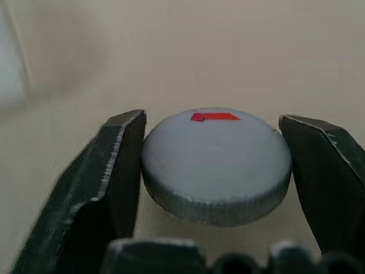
> For a two-finger grasp, how wide is the lid near (216,163)?
A. 2.9 centimeters B. 4.2 centimeters
B
> What distance separates the lid near (216,163) from the camera?
A. 19.2 centimeters B. 29.8 centimeters C. 12.3 centimeters D. 7.9 centimeters
D
